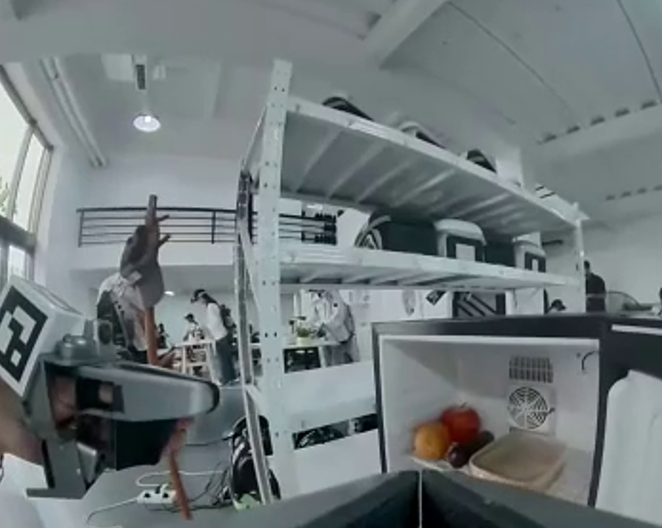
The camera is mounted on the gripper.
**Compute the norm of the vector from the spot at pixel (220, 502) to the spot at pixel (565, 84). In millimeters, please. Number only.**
3541

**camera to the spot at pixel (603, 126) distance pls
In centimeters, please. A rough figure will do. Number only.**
177

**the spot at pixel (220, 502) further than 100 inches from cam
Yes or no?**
No

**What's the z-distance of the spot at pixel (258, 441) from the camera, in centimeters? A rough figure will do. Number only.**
112

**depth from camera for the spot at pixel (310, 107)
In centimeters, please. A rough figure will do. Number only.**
84

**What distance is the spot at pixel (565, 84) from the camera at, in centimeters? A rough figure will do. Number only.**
158

